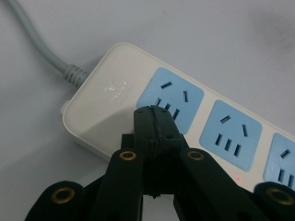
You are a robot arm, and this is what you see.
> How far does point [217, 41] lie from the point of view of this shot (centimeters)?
Depth: 18.9 centimeters.
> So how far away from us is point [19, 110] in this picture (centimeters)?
Roughly 12.8 centimeters.
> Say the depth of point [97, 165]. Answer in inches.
Roughly 5.0 inches from the viewpoint.
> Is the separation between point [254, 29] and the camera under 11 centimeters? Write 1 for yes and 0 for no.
0
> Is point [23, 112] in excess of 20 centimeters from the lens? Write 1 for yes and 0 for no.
0
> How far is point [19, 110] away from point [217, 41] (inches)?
~6.9 inches
